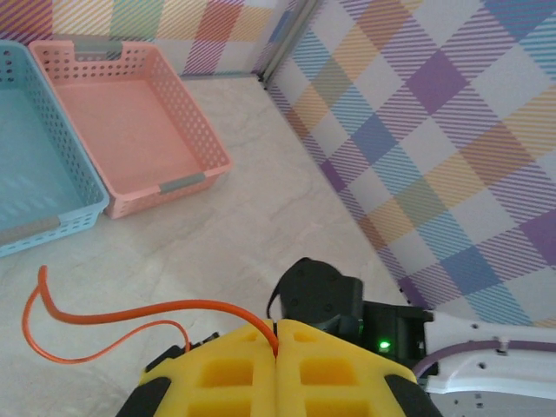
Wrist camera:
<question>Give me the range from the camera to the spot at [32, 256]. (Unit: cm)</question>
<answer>Roughly 44.1 cm.</answer>
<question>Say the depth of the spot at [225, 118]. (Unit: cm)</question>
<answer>Roughly 75.3 cm.</answer>
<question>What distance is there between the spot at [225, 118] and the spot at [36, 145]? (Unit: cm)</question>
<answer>Roughly 36.5 cm.</answer>
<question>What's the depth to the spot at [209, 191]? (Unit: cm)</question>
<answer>Roughly 63.4 cm.</answer>
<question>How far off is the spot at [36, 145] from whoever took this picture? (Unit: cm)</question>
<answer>Roughly 51.0 cm.</answer>
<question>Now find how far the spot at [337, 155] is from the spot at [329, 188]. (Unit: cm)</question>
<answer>Roughly 10.4 cm.</answer>
